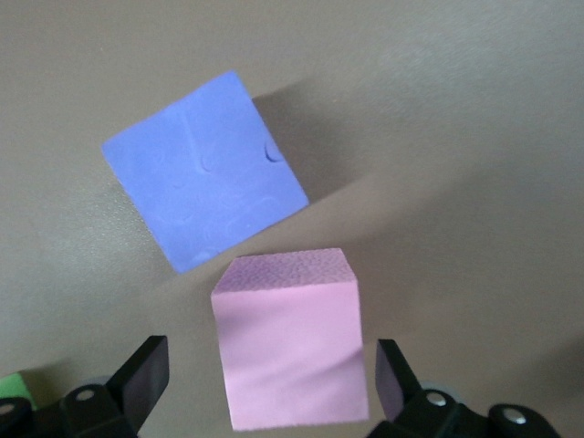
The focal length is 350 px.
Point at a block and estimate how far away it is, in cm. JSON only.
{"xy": [207, 178], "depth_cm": 13.3}
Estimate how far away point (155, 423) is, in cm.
21.6
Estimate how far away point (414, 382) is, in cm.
11.7
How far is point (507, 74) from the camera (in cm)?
18.6
